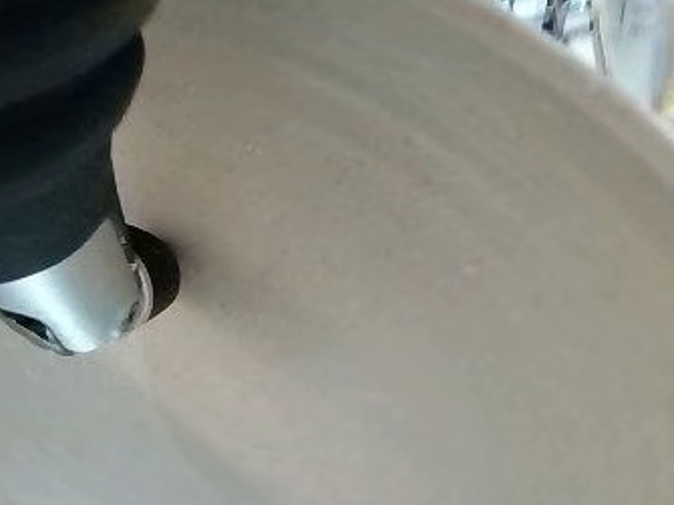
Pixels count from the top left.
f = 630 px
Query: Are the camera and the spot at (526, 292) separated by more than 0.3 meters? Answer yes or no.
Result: no
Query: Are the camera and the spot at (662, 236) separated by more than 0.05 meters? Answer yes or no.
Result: yes
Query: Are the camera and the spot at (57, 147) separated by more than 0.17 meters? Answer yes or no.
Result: no
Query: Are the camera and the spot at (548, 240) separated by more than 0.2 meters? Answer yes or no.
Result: no
